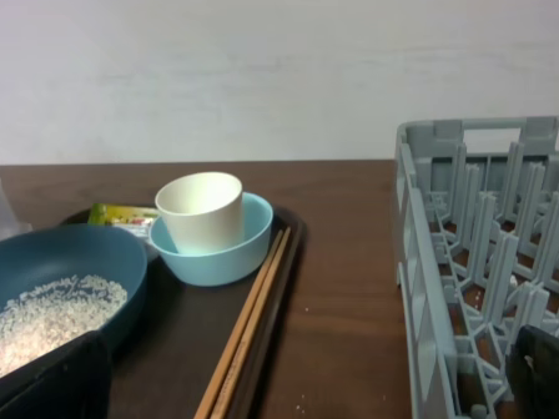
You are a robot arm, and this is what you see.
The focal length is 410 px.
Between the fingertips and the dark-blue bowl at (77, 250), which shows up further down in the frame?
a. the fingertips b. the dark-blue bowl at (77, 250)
a
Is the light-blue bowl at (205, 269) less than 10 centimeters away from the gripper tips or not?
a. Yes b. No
b
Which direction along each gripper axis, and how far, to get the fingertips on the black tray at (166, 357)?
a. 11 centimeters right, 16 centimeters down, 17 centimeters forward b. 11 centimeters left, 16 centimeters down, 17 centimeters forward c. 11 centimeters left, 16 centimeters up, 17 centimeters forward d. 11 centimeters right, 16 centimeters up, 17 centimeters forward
b
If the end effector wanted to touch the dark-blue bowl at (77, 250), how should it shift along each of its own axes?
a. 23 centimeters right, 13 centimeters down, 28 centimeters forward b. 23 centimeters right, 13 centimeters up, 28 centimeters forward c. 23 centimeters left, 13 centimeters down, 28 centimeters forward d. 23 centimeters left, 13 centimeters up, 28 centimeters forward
c
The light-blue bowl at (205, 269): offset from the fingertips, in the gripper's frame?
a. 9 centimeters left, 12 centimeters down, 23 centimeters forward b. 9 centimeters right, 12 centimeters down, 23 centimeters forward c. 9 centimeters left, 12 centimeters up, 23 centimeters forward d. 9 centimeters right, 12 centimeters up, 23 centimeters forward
a
